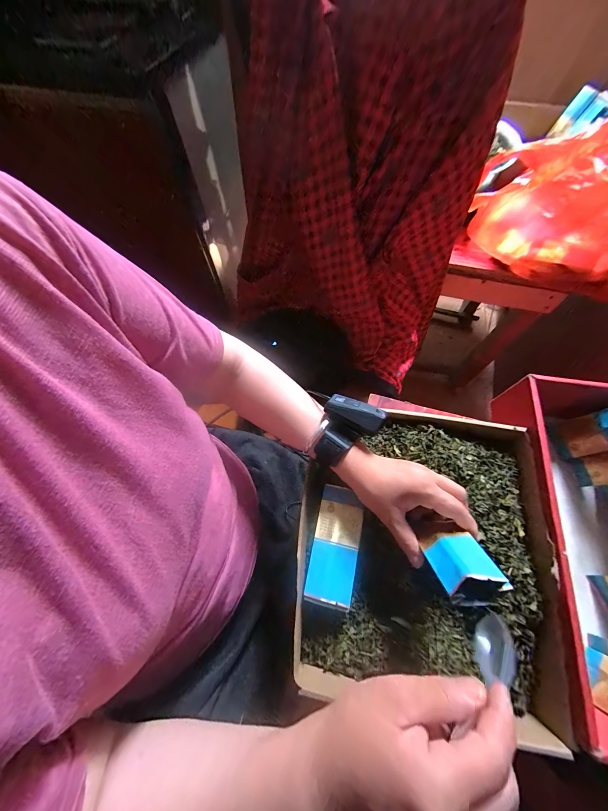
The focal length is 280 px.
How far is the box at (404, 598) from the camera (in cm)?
37.8
